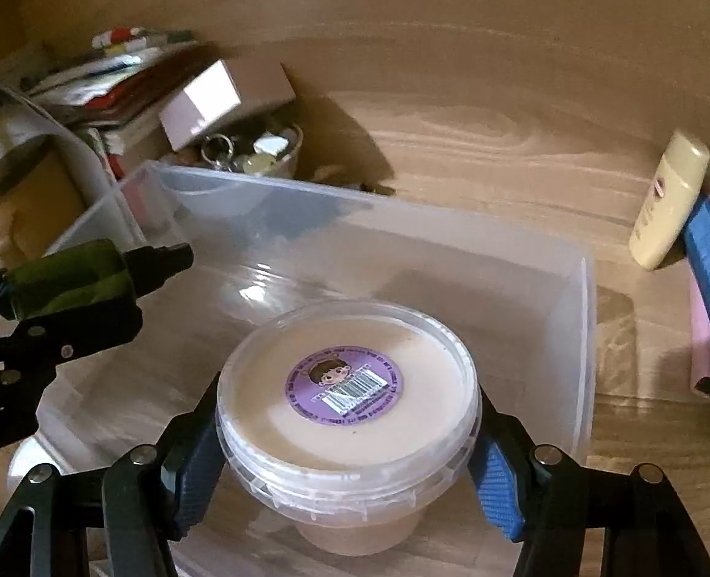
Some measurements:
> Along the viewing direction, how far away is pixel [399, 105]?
0.249 m
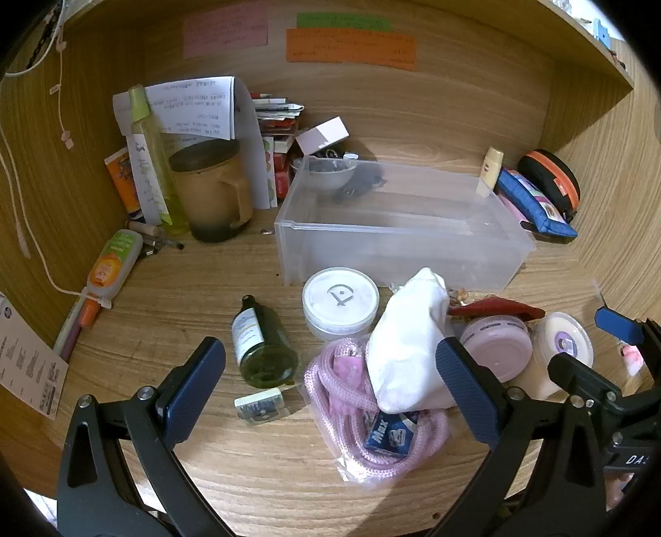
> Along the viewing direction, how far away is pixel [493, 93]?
0.314 m
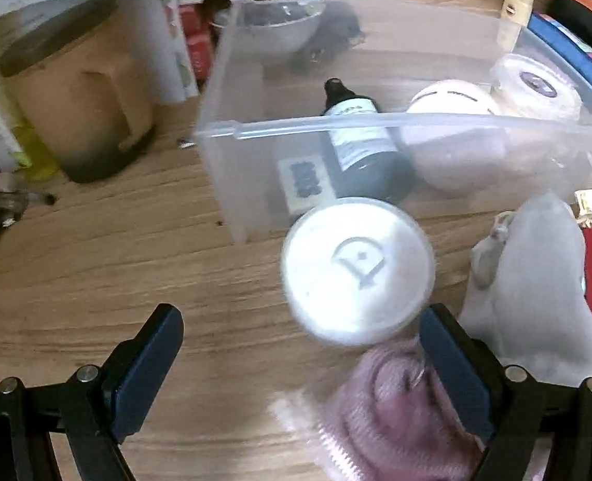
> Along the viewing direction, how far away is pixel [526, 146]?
0.118 m
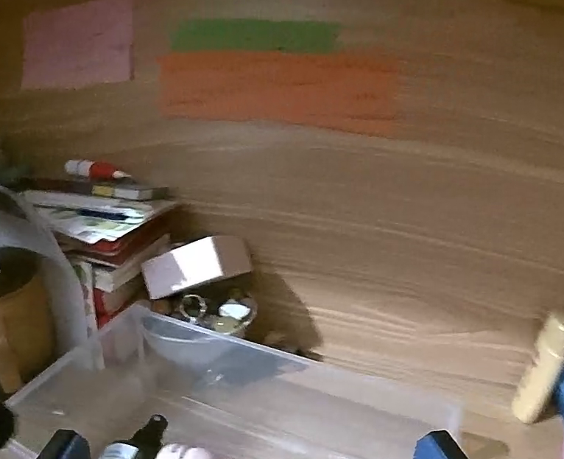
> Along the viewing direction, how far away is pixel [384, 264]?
0.394 m
